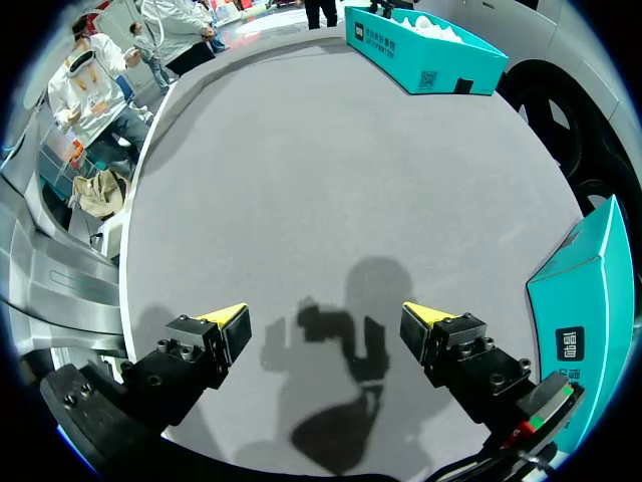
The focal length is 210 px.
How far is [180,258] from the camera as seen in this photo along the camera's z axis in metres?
0.25

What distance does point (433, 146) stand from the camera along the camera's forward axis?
0.947ft

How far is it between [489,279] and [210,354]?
0.957ft

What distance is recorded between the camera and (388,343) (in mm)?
197

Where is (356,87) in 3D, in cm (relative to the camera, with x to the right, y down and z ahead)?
(6.2, -29.0, 35.8)

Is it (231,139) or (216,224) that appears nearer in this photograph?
(216,224)

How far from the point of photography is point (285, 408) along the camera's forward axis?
0.577 feet

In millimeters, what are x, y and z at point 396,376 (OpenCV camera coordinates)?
(77, 157, 182)

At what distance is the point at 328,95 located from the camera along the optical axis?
352 millimetres

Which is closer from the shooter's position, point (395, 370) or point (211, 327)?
point (211, 327)

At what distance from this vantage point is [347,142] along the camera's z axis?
299 mm

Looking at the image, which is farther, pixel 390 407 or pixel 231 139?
pixel 231 139

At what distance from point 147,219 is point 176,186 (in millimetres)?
84

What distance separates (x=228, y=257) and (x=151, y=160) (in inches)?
14.06

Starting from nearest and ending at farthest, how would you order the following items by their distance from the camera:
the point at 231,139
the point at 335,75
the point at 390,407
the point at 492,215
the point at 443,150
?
the point at 390,407 < the point at 492,215 < the point at 443,150 < the point at 231,139 < the point at 335,75

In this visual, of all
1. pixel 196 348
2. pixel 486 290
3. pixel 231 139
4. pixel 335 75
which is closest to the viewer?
pixel 196 348

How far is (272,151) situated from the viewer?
12.01 inches

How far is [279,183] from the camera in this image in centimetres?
28.1

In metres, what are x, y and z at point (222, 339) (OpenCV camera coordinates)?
(-0.046, 0.048, 0.077)

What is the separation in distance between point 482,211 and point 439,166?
0.09 metres

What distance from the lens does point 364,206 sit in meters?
0.26

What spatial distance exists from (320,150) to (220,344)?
281mm

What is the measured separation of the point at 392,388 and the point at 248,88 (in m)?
0.61
